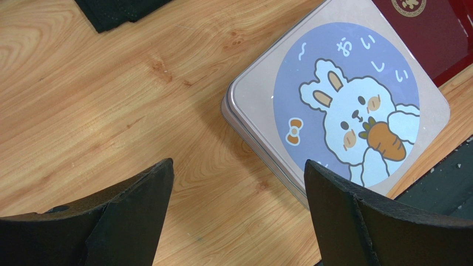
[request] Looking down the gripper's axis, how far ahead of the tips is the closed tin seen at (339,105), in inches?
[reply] 3.4
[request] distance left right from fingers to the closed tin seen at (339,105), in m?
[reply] right: 0.094
